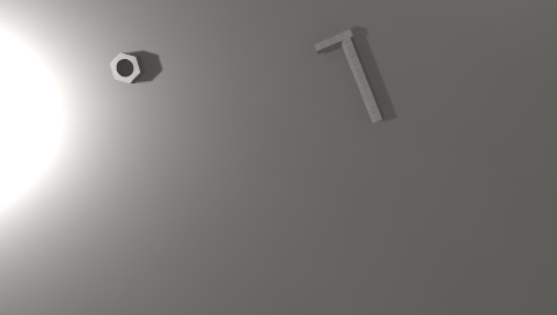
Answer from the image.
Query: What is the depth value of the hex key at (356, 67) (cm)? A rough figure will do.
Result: 27 cm
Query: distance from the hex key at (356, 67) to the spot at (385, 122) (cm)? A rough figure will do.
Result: 4 cm
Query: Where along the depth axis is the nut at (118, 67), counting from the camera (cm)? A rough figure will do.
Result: 29 cm
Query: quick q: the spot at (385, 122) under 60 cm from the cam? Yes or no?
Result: Yes
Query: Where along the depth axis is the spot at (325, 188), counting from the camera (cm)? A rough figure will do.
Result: 29 cm
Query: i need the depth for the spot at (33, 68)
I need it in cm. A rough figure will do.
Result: 30 cm
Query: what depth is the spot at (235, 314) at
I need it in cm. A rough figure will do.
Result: 31 cm
